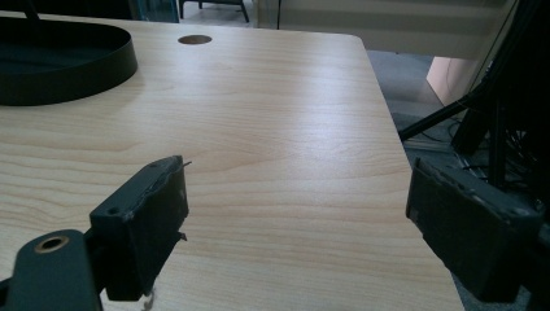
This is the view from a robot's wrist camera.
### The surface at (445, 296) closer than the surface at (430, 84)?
yep

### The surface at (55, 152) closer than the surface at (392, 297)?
nope

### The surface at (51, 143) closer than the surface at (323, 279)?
nope

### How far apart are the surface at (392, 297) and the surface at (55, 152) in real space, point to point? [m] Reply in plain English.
The estimated distance from the surface at (55, 152) to the surface at (392, 297) is 0.23m.

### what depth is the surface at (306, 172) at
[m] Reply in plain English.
The depth of the surface at (306, 172) is 0.19m.

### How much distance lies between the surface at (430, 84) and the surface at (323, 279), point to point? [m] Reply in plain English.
The straight-line distance between the surface at (430, 84) and the surface at (323, 279) is 2.24m.

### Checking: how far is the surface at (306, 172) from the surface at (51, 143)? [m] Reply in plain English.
The distance from the surface at (306, 172) to the surface at (51, 143) is 0.19m.

